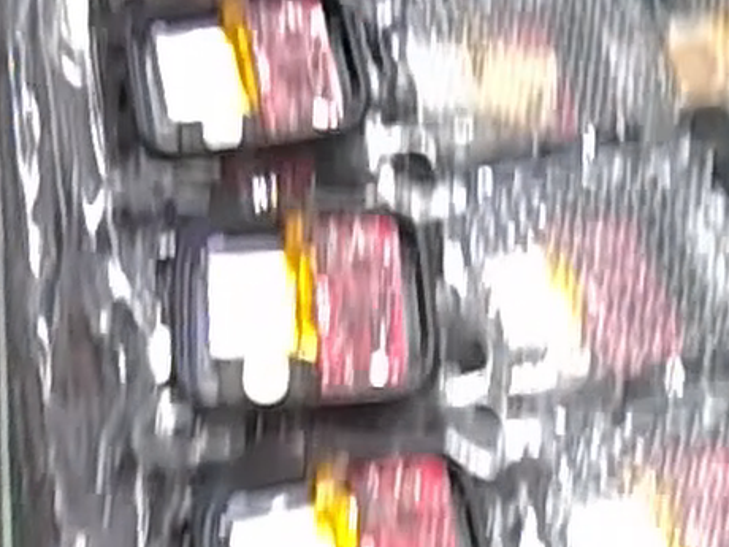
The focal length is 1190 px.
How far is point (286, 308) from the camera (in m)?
0.196
